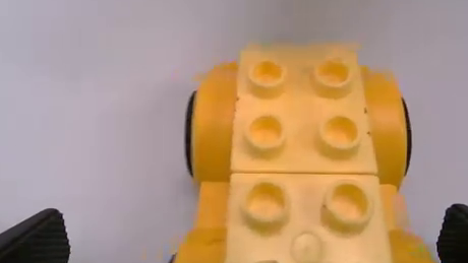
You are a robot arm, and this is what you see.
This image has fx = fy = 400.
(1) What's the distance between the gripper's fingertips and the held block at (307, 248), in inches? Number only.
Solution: 0.9
